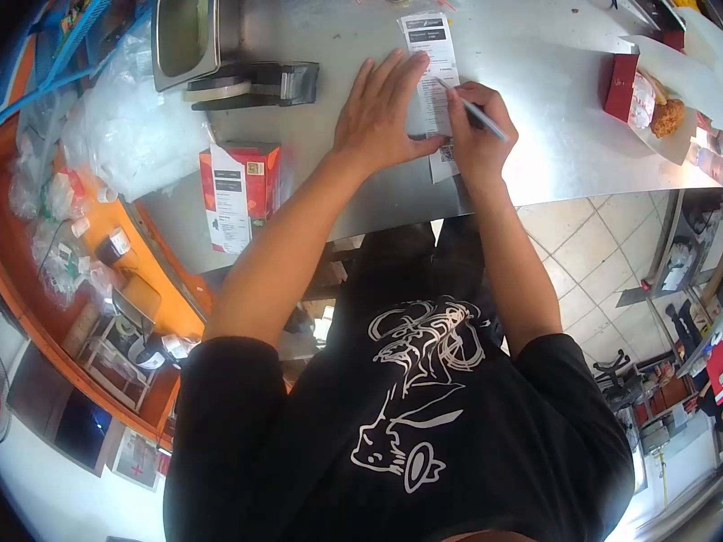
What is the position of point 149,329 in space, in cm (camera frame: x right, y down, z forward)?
(-67.3, 18.2, 67.5)

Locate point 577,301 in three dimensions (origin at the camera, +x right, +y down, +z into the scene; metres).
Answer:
(1.464, 0.211, 1.463)

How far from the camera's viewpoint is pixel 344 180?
313 millimetres

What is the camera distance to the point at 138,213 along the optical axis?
1.574ft

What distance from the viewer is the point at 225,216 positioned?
1.223 feet

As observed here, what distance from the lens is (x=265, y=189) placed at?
348mm

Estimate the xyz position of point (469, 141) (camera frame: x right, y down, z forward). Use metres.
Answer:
(0.119, -0.146, 0.270)

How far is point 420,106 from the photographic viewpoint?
0.308m

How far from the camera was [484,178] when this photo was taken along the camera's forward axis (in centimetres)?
29.2

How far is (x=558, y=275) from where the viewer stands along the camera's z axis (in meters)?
1.373

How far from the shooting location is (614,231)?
1.097m

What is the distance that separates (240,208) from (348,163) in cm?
16.9

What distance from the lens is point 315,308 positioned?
1196 millimetres

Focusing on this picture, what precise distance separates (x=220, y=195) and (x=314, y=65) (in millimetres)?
220

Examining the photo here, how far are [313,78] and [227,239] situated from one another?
26.5 centimetres

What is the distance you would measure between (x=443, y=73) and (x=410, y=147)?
0.370ft

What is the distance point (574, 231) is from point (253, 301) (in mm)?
1600
